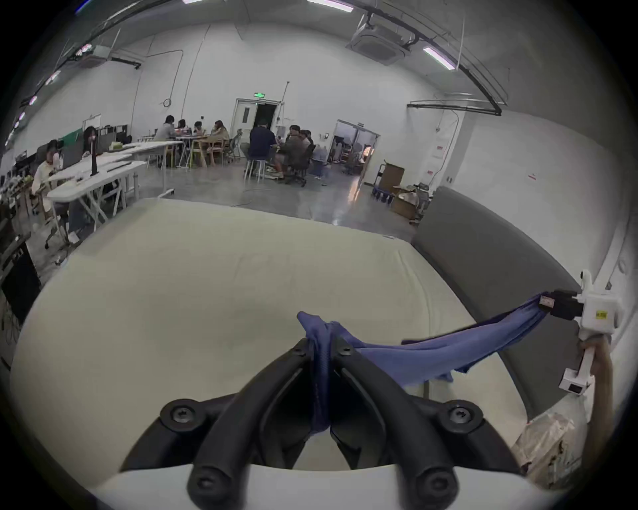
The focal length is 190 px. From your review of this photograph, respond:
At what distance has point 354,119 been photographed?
557.2 centimetres

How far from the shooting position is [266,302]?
56.2 centimetres

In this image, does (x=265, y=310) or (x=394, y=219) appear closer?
(x=265, y=310)

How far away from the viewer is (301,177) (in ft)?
13.502

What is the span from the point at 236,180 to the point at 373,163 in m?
5.519

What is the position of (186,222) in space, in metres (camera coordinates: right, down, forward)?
(-0.667, -0.168, 0.796)

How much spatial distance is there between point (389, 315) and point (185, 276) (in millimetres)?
742

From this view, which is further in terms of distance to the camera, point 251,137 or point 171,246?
point 251,137

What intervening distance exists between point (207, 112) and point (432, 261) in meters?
7.356

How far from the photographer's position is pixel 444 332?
639mm

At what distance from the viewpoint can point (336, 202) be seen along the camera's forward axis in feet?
12.225

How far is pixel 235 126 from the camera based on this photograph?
4.979m

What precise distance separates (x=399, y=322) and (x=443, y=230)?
2.666ft

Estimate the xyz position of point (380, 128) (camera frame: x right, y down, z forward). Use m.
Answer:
(2.325, -4.808, 5.863)

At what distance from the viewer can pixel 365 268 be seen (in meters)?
0.894

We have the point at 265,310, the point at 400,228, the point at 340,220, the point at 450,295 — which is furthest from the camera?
the point at 400,228

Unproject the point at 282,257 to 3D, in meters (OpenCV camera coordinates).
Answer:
(-0.154, 0.010, 0.783)

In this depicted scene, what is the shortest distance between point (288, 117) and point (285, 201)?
4.452 metres

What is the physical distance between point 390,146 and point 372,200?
11.064 feet

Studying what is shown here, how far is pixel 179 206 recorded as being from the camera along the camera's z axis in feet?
2.980

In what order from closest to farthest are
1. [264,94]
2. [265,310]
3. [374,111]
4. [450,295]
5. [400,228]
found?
1. [265,310]
2. [450,295]
3. [400,228]
4. [264,94]
5. [374,111]

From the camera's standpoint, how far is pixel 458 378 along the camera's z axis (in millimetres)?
452
